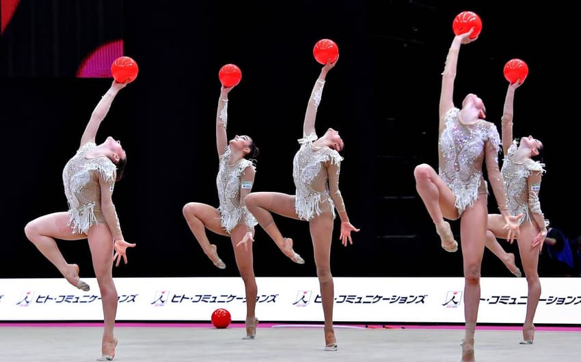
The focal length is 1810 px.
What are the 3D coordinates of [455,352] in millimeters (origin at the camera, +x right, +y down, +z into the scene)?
(1119, 1166, 12250)

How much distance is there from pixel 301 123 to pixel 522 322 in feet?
12.5

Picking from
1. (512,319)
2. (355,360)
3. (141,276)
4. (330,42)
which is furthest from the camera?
(141,276)

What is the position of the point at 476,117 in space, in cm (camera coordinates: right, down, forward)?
(111, -38, 1081)

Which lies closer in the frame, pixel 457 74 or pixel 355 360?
pixel 355 360

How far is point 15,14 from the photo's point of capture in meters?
18.8

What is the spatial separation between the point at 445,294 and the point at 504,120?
3.51 metres

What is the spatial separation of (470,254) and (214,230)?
17.6ft

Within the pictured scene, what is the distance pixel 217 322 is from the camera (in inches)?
653

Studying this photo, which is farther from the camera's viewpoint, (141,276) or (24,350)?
(141,276)

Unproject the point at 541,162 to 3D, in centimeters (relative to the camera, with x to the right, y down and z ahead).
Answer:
(203, -15, 1458)

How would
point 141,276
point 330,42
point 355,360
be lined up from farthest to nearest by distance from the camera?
point 141,276 > point 330,42 > point 355,360

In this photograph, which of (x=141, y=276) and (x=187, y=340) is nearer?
(x=187, y=340)

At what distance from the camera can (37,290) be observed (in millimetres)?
17844

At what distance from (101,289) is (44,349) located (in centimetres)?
134

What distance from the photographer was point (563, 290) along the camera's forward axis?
1620 cm

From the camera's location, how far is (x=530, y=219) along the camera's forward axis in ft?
45.7

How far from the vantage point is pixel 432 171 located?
10656 millimetres

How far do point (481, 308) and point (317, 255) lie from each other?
152 inches

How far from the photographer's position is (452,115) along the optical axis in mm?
10883

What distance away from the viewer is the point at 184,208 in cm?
1567

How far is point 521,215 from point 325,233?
5.47ft

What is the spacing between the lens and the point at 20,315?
696 inches
